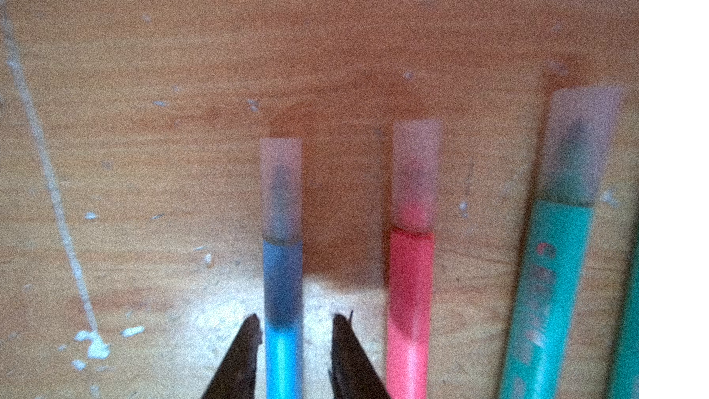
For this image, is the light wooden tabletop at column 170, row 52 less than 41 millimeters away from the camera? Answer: nope
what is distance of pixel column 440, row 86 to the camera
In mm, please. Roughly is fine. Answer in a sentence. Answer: Pixel column 440, row 86 has a depth from the camera of 98 millimeters.
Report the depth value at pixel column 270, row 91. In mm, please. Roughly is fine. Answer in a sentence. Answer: From the look of it, pixel column 270, row 91 is 97 millimeters from the camera.
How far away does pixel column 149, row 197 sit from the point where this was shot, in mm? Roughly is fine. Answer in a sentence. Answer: The camera sees pixel column 149, row 197 at a depth of 105 millimeters.
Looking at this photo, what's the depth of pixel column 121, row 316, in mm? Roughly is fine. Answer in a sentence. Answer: Pixel column 121, row 316 lies at roughly 118 millimeters from the camera.
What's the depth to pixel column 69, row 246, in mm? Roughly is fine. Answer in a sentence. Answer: From where the picture was taken, pixel column 69, row 246 is about 109 millimeters away.
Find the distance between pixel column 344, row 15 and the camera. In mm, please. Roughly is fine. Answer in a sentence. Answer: Pixel column 344, row 15 appears at a camera distance of 92 millimeters.
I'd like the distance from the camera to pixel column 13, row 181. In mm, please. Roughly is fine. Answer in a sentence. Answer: From where the picture was taken, pixel column 13, row 181 is about 102 millimeters away.
